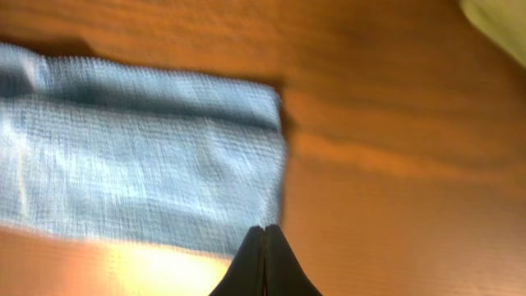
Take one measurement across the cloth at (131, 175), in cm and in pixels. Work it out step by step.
True size ≈ 12.2 cm
Endpoints: (122, 239), (149, 68)
Size in the image = √((149 - 122)² + (239 - 68)²) = 173 px
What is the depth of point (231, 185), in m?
0.183
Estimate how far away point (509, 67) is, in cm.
17.0
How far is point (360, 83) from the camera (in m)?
0.172
